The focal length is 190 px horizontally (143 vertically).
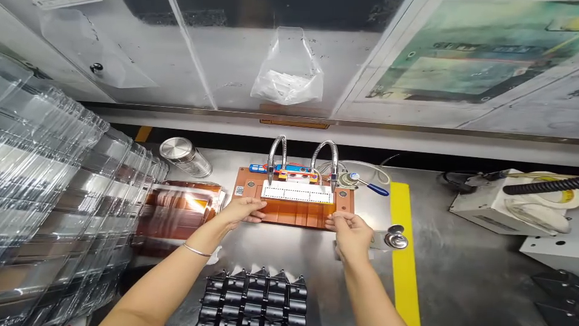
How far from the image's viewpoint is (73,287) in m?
0.258

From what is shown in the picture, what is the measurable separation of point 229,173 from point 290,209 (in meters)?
0.278

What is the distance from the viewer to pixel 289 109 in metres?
0.368

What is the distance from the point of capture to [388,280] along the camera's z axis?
51.0cm

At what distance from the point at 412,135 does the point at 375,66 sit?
30.8 centimetres

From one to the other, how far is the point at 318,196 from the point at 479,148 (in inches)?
16.78

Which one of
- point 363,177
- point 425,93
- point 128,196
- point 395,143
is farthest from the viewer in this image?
point 363,177

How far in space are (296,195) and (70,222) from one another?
43.6 centimetres

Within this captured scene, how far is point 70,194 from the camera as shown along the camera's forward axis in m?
0.242

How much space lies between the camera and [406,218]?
0.594 meters

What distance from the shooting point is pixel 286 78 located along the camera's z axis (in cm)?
27.2

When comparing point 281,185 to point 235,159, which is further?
point 235,159

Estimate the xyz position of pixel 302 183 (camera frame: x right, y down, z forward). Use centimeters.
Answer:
(2.9, 6.9, 48.4)

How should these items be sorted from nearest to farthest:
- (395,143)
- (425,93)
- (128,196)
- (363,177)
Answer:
(425,93), (128,196), (395,143), (363,177)

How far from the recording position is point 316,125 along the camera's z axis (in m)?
0.444

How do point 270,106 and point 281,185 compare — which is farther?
point 281,185

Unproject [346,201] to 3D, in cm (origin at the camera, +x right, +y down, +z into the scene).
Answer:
(13.5, 12.8, 49.9)

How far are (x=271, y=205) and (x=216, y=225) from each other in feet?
0.529

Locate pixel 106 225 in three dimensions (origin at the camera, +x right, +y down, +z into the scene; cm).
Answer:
(-38.4, 17.5, 32.4)

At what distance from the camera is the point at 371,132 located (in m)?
0.494

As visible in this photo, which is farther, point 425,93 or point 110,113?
point 110,113

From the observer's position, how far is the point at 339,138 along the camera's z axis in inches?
19.70

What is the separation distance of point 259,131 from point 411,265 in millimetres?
590
